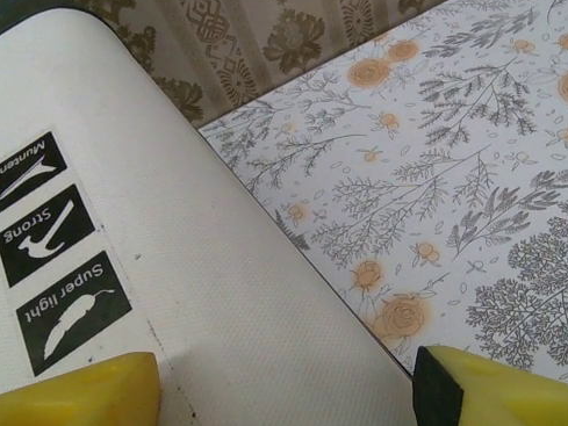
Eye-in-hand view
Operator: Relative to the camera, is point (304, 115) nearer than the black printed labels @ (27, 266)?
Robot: No
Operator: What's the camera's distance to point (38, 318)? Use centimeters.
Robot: Around 11.2 centimeters
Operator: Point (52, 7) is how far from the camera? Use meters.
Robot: Around 0.189 meters
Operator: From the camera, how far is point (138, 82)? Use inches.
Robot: Around 6.5 inches
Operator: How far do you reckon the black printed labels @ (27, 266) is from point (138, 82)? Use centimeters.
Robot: Around 7.7 centimeters
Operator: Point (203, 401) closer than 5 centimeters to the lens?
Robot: No
